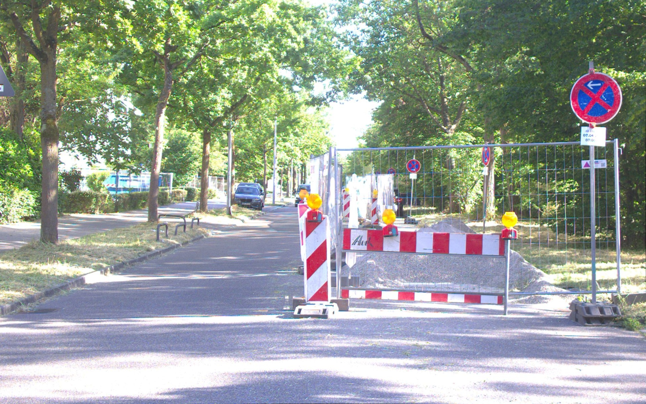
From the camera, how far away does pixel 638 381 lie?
936cm

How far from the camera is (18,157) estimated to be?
38084 mm

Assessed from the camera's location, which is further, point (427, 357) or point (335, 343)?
point (335, 343)

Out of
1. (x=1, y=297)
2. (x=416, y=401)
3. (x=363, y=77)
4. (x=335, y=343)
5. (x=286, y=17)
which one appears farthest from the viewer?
(x=363, y=77)

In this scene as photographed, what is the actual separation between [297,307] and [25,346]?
13.6 feet

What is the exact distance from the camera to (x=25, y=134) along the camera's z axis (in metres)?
39.8

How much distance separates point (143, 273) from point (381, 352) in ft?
36.2

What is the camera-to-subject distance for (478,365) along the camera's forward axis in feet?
32.8

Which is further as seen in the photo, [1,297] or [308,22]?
[308,22]

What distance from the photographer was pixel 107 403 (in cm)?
824

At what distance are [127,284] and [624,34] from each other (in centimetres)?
1168

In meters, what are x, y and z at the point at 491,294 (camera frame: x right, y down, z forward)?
(2.50, 1.41, 16.90)

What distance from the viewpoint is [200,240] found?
3201 centimetres

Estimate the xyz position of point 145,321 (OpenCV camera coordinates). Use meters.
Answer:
(-2.07, 1.44, 13.56)

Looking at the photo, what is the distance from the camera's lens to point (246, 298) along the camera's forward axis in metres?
16.3

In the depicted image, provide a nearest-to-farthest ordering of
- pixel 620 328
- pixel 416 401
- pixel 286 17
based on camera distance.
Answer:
pixel 416 401, pixel 620 328, pixel 286 17

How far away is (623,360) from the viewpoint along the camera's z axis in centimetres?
1055

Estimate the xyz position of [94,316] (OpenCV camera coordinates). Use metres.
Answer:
(-2.77, 1.44, 14.11)

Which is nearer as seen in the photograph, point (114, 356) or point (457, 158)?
point (114, 356)

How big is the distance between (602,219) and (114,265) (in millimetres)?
13496

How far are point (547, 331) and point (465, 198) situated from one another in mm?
40805

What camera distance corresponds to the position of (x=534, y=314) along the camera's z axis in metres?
14.4

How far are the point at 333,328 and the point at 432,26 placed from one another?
29.9 meters
